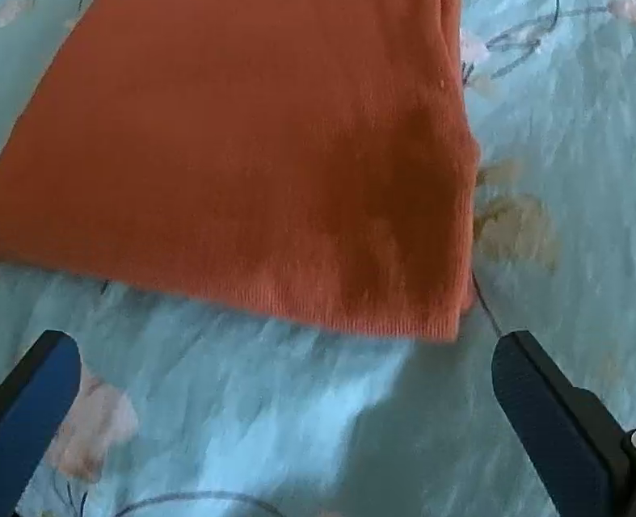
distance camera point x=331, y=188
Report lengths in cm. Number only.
18.7
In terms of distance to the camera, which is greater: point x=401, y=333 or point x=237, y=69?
point x=237, y=69
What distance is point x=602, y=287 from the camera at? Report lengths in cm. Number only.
17.0
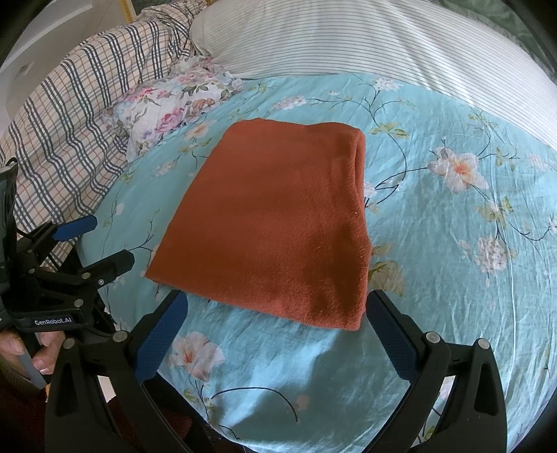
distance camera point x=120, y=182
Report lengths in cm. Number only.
45.1
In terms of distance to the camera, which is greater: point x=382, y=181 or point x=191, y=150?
point x=191, y=150
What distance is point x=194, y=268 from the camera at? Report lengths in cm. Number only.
20.7
